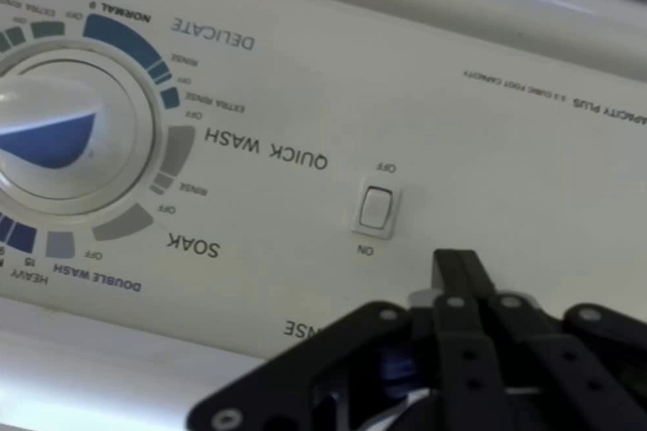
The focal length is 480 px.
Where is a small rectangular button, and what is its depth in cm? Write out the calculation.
Position in the image: (375, 211)
Endpoints: (370, 228), (381, 188)
Size in pixels = sqrt((381 - 370)^2 + (228 - 188)^2) = 41 px
Real size: about 1.6 cm
Distance from the camera = focal length * real size / size in pixels = 480 * 1.6 / 41 = 18.7 cm
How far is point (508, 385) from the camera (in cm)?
11.0
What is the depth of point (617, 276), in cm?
18.6
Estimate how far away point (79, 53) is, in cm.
18.3
